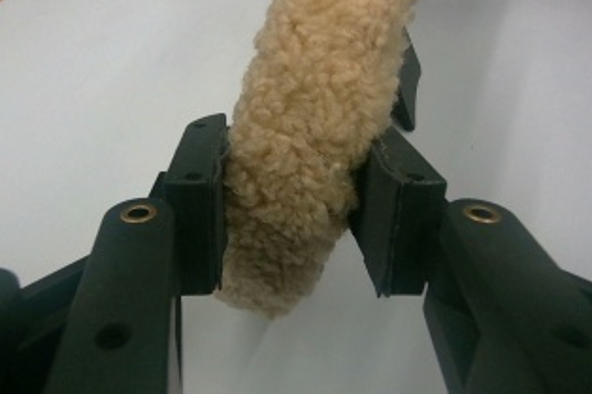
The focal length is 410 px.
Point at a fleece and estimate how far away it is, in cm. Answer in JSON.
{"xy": [313, 121], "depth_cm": 9.7}
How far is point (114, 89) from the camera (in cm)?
27.8
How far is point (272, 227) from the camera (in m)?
0.104
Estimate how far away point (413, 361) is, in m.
0.149
